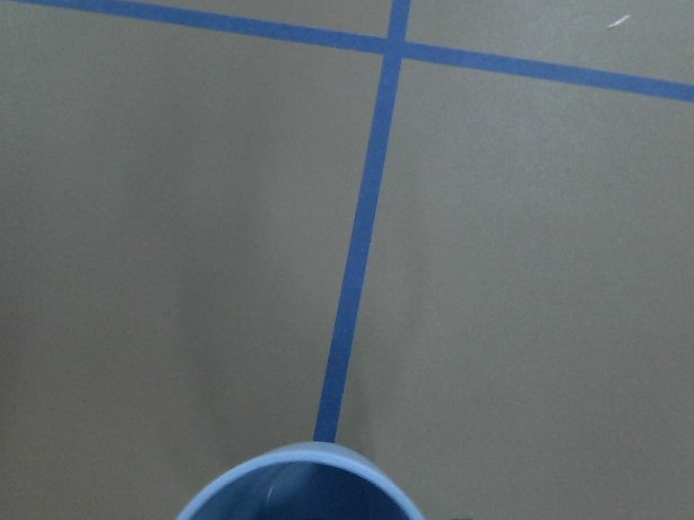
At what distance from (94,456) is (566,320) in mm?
233

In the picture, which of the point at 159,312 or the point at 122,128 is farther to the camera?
the point at 122,128

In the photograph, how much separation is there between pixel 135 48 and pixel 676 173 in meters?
0.295

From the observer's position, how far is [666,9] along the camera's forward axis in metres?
0.291

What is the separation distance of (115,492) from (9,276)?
0.388 feet

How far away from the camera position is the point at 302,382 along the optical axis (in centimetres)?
25.0

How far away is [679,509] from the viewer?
0.236 meters

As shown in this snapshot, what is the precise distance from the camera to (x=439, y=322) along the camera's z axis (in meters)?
0.255

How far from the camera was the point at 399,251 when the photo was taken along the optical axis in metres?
0.263

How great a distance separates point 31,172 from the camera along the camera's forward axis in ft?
0.898

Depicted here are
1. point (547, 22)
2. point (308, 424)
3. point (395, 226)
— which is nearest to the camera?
point (308, 424)

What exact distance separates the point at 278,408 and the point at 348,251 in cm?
8.3

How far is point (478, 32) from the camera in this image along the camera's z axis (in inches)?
11.36

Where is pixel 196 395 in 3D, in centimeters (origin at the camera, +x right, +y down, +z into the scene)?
(-7.1, 6.4, 24.9)

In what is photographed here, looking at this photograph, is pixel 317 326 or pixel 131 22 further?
pixel 131 22

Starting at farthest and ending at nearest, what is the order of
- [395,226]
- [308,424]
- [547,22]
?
[547,22]
[395,226]
[308,424]

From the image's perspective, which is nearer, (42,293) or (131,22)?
(42,293)

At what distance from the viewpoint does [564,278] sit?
0.259m

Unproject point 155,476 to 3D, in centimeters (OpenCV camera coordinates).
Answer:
(-8.8, 10.0, 24.1)

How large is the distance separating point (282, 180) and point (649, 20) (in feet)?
0.725

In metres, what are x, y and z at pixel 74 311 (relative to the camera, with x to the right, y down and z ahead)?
(-0.134, 0.025, 0.258)

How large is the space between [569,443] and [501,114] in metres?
0.168

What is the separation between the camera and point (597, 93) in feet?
0.920
